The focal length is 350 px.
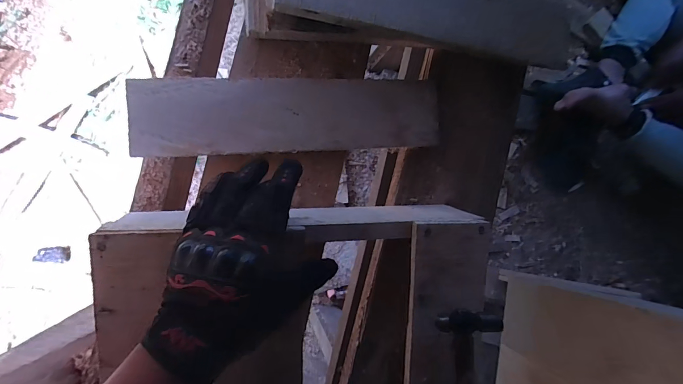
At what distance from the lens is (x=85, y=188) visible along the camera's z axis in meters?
1.50

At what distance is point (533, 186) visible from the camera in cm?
133.2

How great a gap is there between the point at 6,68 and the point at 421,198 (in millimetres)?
1946

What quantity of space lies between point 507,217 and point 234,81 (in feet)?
3.72

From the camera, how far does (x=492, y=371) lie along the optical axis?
1.13 meters

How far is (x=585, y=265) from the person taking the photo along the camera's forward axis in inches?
51.81

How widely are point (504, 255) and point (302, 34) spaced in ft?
3.61

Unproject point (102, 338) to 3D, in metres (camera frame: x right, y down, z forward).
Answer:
(-0.219, 0.135, 0.322)

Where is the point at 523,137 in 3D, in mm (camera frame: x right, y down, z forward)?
(667, -199, 1288)

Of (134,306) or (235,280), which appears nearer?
(235,280)

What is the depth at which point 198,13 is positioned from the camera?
46.0cm

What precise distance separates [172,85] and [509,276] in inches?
42.95

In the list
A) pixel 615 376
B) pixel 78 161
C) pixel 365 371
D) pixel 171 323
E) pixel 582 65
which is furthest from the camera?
pixel 78 161

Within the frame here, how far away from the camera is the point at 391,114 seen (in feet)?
1.55

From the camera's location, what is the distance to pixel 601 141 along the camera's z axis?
1328 millimetres

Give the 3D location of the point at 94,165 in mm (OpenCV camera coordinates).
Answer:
(-1065, -116, 1514)

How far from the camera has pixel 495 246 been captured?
1.24 meters

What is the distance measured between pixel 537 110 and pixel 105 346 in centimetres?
134.6

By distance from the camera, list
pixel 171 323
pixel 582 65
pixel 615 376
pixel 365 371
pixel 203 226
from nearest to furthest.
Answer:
1. pixel 171 323
2. pixel 203 226
3. pixel 365 371
4. pixel 615 376
5. pixel 582 65

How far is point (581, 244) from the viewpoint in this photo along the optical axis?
4.286 ft

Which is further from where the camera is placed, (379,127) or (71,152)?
(71,152)

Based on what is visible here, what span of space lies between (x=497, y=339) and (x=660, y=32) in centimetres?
124.0

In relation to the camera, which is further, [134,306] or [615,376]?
[615,376]
